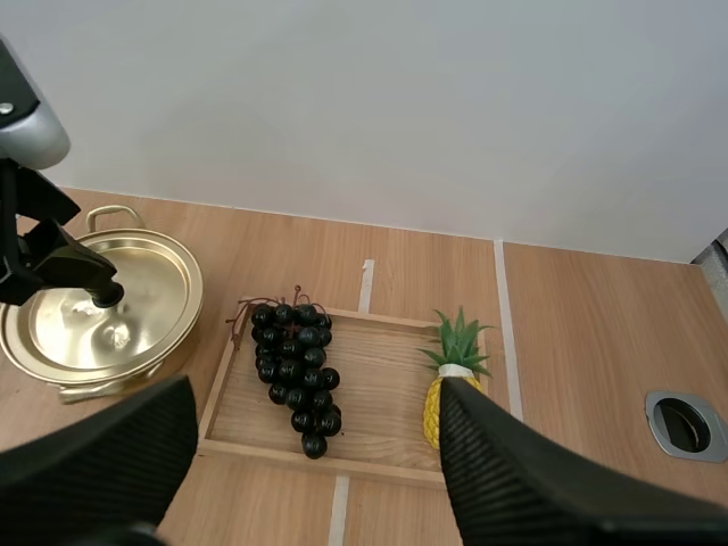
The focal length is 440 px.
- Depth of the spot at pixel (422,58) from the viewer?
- about 39.3 centimetres
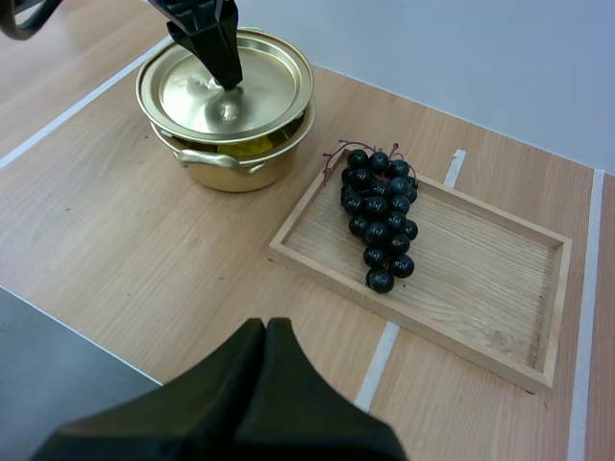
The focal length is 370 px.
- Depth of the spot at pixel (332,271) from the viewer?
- about 33.3 centimetres
